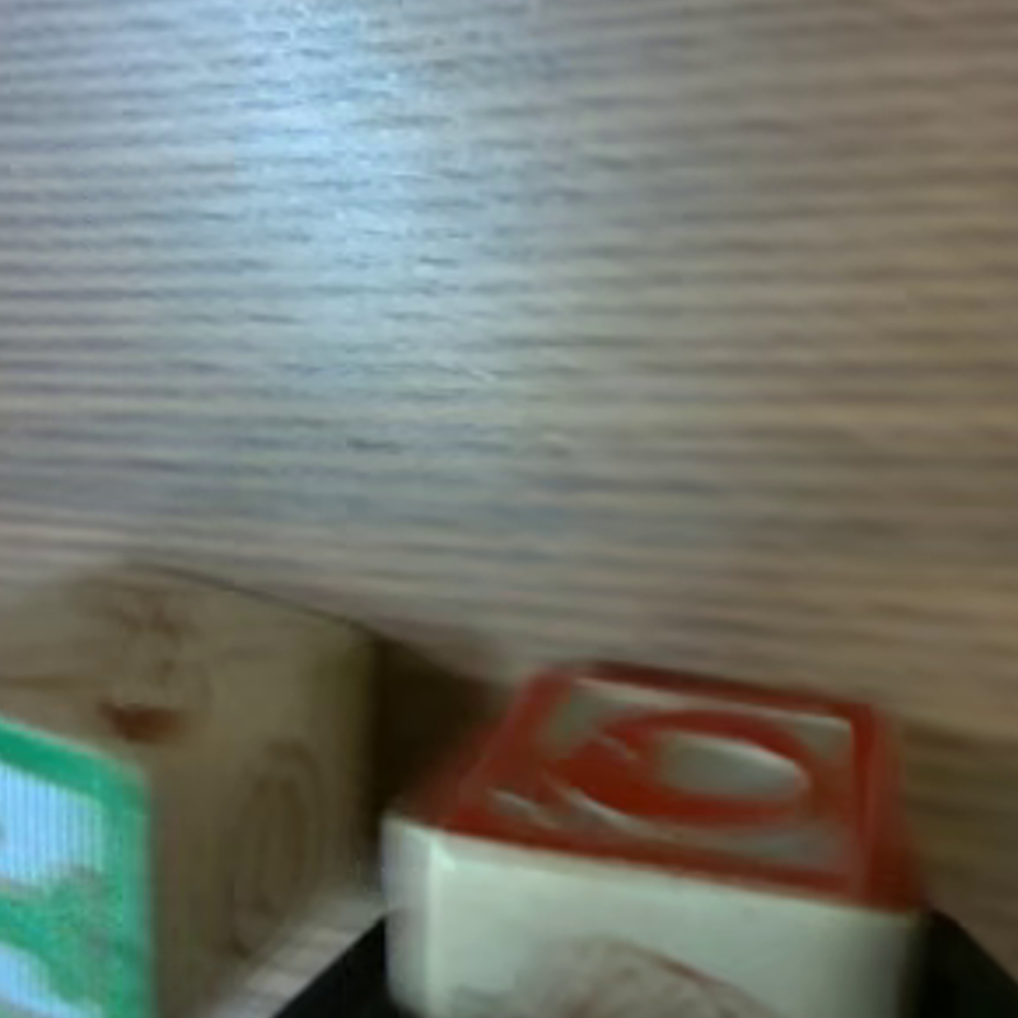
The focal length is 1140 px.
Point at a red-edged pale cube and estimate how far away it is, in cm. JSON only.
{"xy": [648, 865], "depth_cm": 7.0}
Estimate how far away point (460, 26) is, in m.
0.087
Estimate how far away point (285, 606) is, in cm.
10.5
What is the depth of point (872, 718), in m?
0.090
